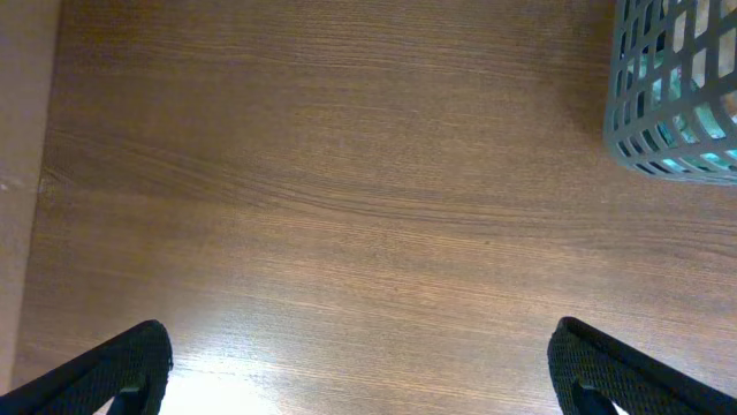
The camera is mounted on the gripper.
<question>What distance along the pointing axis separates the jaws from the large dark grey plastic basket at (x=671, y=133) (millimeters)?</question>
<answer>Still 178 millimeters.</answer>
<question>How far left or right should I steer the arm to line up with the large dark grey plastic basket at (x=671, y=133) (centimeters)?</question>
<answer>Approximately 20.5 centimeters right.</answer>
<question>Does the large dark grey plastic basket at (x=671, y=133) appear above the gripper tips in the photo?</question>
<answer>Yes.</answer>
